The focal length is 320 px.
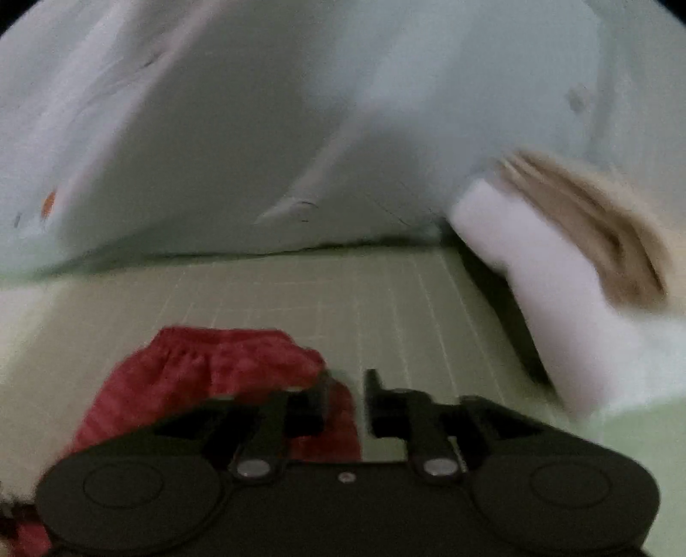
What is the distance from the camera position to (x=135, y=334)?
0.961ft

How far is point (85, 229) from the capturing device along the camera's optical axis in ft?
1.103

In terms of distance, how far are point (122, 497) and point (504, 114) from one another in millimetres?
441

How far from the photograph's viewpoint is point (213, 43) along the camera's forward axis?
0.231 meters

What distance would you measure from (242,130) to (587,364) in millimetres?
368

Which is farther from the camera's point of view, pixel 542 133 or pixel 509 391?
pixel 542 133

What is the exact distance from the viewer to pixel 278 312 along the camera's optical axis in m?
0.319

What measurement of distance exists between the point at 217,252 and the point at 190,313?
0.108m

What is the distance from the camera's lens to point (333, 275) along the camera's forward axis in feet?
1.211

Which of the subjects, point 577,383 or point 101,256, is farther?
point 101,256

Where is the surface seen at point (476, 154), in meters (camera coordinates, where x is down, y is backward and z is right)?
(-0.174, -0.341, 0.152)

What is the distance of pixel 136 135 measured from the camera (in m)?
0.275

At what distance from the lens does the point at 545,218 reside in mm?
225

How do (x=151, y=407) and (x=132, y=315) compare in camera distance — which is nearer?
(x=151, y=407)

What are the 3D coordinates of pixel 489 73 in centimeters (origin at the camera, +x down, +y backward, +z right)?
(-26.0, -28.1, 16.1)

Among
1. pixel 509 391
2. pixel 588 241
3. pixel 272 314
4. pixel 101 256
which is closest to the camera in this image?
pixel 588 241

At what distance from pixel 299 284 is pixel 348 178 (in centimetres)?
13.2

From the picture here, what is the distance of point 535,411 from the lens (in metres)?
0.209

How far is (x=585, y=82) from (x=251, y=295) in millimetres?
536

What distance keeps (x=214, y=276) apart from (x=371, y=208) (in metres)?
0.211

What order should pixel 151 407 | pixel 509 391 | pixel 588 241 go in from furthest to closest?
pixel 509 391
pixel 588 241
pixel 151 407

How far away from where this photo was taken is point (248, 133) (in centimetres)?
30.1

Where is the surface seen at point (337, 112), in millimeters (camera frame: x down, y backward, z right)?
(-194, -298, -14)
